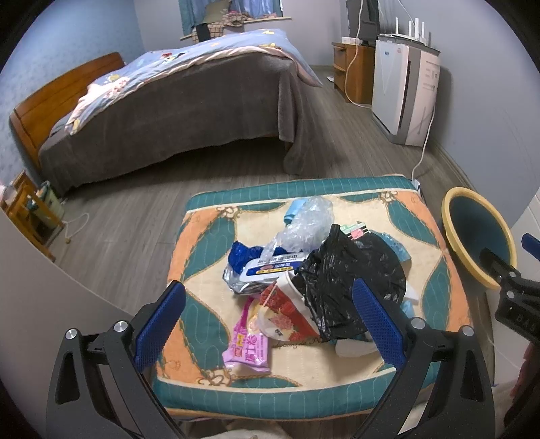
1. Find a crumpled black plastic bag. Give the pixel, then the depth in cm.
<347, 280>, 21.1 cm
